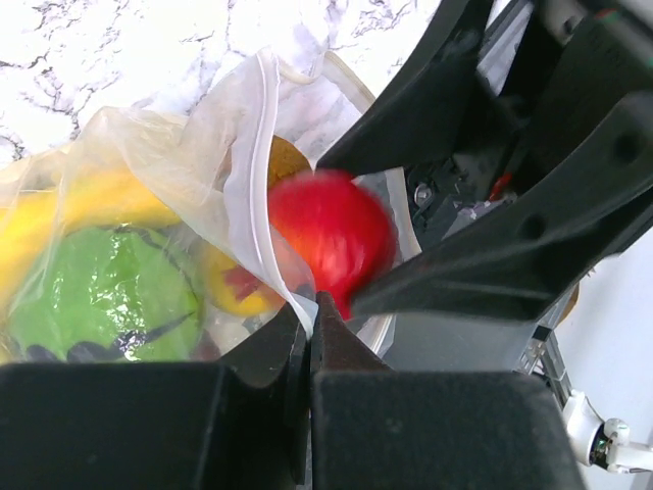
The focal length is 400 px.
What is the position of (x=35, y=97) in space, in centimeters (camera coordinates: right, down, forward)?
(-17.6, -9.1, 23.7)

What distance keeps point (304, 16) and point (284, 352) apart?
33.9 centimetres

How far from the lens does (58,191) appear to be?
23.2 centimetres

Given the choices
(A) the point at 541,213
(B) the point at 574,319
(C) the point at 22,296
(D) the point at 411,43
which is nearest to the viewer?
(A) the point at 541,213

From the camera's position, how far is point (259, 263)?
124 millimetres

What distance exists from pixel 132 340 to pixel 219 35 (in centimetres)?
22.8

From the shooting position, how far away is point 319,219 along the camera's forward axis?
6.51 inches

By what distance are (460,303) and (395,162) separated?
0.084m

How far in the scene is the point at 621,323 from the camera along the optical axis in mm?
2287

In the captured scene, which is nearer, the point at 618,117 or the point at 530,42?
the point at 618,117

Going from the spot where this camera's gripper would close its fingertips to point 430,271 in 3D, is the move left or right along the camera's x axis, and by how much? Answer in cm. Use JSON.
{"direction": "right", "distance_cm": 4.3}

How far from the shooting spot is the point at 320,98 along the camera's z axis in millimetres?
367

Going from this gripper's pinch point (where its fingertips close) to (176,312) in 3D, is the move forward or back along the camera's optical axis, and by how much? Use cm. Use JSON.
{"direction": "forward", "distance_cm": 7.0}

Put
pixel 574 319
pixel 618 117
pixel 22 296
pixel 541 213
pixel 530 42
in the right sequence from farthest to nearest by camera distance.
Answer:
pixel 574 319
pixel 22 296
pixel 530 42
pixel 541 213
pixel 618 117

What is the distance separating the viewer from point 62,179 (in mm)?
242

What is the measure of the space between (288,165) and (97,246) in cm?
11.5

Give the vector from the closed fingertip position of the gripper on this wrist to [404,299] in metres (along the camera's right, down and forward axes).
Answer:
(0.037, 0.001, 0.011)

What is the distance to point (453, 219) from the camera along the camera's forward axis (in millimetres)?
530

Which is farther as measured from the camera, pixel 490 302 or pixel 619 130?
pixel 490 302

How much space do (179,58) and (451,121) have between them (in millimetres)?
202

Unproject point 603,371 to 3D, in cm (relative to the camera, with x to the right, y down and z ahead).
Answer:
(151.1, 66.7, 217.6)

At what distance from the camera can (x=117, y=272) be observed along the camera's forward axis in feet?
0.719

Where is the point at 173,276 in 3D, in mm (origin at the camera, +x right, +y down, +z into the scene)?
(-86, 15, 221)

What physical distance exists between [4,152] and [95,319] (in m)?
0.115

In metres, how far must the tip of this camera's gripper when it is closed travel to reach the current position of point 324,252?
0.023

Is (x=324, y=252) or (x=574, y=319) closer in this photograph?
(x=324, y=252)

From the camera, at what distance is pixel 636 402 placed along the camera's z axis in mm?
2026
